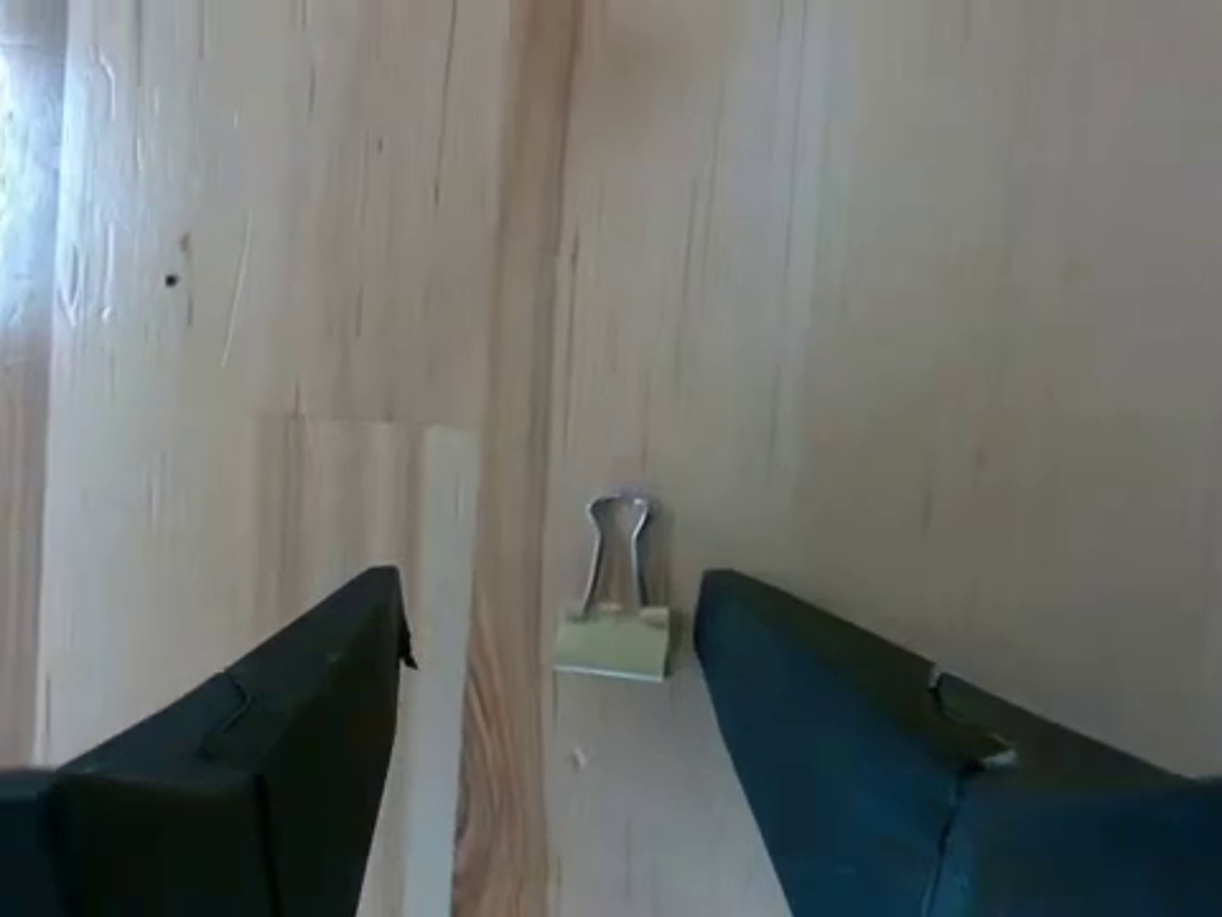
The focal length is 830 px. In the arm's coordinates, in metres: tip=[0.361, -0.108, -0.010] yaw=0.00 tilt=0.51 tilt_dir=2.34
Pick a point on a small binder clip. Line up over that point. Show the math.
Small binder clip: at (609, 645)
Going straight down, the gripper lands at: (585, 601)
Offset right in the image ≈ 0.004 m
Offset up in the image ≈ -0.006 m
Image right, in the arm's axes = (cos(yaw), sin(yaw)) = (cos(0.00), sin(0.00)) = (1.000, 0.000)
Image up, in the arm's axes = (-sin(yaw), cos(yaw)) = (0.000, 1.000)
Move = offset right × image right + offset up × image up = 0.004 × (1.000, 0.000) + (-0.006) × (0.000, 1.000) = (0.004, -0.006) m
Goal = tip + move = (0.361, -0.108) + (0.004, -0.006) = (0.365, -0.114) m
Distance to move = √(0.004² + (-0.006)²) = 0.007 m
Lined up before moving (within 0.02 m)? 0.007 < 0.02, so yes
